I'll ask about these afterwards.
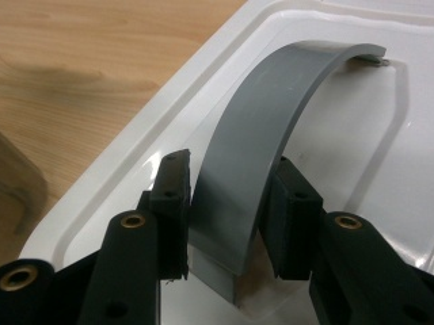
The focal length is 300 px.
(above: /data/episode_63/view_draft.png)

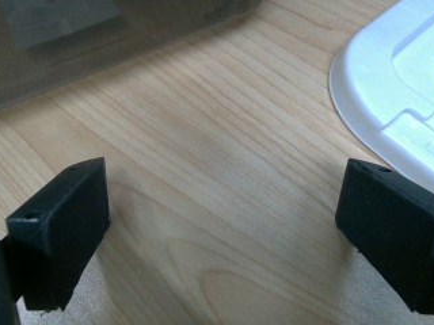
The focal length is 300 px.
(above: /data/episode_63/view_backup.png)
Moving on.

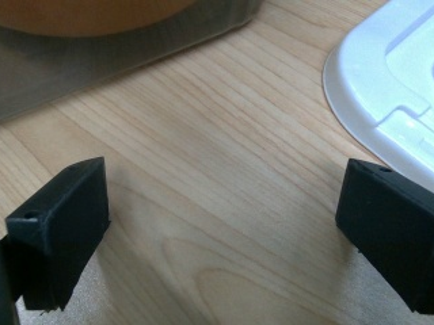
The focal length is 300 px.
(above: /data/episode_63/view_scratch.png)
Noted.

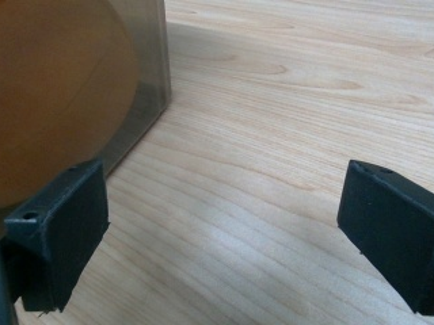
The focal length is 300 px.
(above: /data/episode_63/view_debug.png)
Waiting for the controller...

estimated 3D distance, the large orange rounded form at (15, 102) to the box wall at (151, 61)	0.081 metres
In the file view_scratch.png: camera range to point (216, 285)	0.092 metres
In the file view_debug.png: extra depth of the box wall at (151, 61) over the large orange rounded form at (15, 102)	0.065 metres
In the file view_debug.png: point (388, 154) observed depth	0.166 metres
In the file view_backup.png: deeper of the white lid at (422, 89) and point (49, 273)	the white lid at (422, 89)
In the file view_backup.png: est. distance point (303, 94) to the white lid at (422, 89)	0.046 metres
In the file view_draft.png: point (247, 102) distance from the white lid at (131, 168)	0.098 metres
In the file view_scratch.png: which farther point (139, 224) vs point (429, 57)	point (429, 57)
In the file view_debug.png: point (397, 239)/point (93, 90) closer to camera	point (397, 239)
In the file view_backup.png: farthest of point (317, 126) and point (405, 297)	point (317, 126)
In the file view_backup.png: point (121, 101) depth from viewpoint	0.123 metres
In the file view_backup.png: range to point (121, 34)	0.138 metres
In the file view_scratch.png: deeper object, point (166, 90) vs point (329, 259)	point (166, 90)
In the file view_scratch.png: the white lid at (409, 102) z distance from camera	0.117 metres
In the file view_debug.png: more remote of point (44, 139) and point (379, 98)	point (379, 98)
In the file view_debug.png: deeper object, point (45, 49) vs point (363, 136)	point (363, 136)
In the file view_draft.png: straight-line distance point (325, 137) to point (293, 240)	0.099 metres
